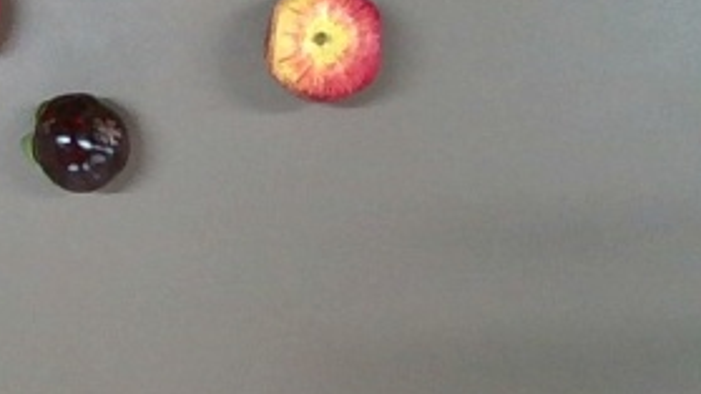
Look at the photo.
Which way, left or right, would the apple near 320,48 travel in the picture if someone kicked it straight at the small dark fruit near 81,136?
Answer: Left
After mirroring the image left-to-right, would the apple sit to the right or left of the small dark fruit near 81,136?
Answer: Left
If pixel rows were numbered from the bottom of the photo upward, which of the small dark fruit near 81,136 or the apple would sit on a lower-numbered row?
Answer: The small dark fruit
